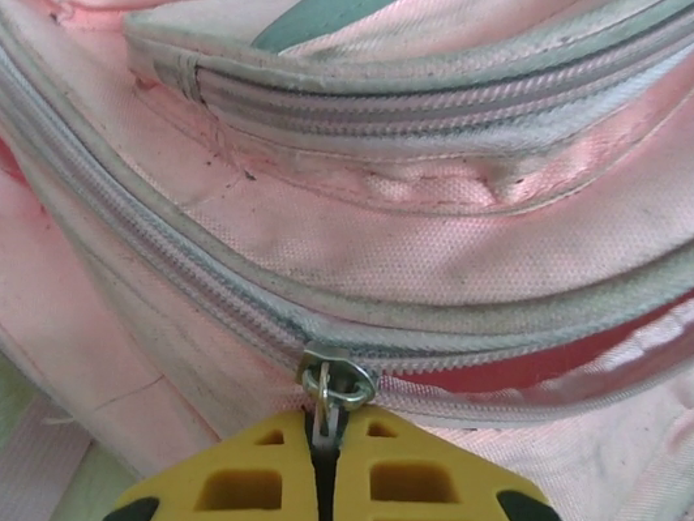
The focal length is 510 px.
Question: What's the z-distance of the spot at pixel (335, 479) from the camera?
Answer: About 6.7 centimeters.

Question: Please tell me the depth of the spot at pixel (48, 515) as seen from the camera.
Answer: About 16.6 centimeters.

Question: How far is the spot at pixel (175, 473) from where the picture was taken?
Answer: About 6.8 centimeters.

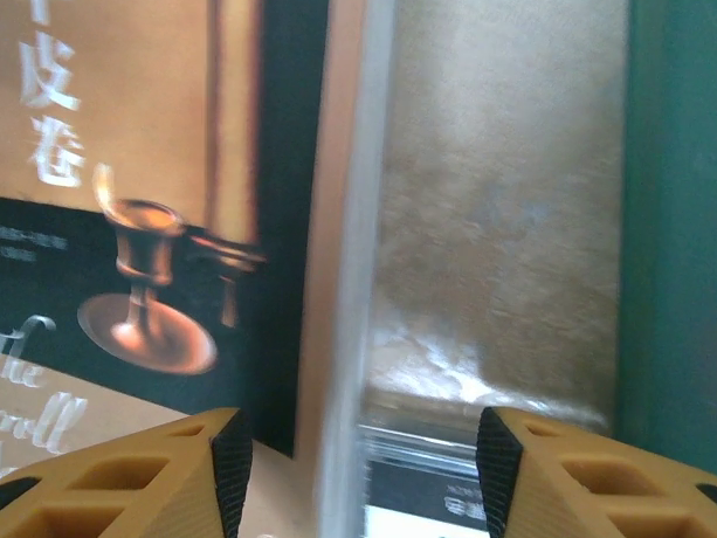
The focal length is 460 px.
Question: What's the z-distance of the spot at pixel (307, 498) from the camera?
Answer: About 11.1 centimeters.

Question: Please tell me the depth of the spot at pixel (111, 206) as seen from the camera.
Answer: About 10.4 centimeters.

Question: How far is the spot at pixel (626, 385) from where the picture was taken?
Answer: About 9.6 centimeters.

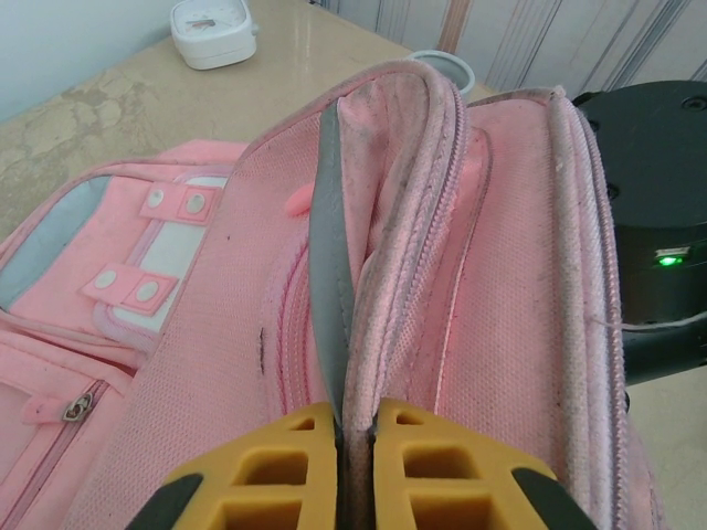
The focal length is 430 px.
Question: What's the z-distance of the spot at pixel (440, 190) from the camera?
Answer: About 9.5 centimeters.

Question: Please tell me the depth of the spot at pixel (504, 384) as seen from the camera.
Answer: About 9.0 centimeters.

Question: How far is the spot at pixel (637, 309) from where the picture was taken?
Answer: About 13.1 centimeters.

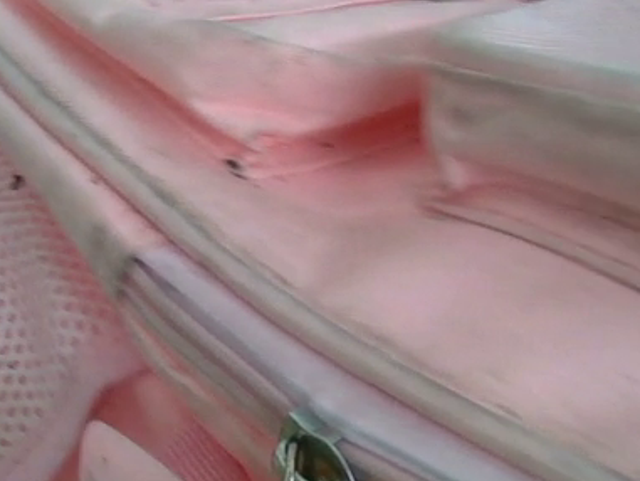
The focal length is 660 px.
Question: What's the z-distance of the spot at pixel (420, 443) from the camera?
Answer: About 7.8 centimeters.

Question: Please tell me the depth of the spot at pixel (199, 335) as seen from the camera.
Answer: About 9.1 centimeters.

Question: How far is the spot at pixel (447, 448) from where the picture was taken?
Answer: About 7.7 centimeters.

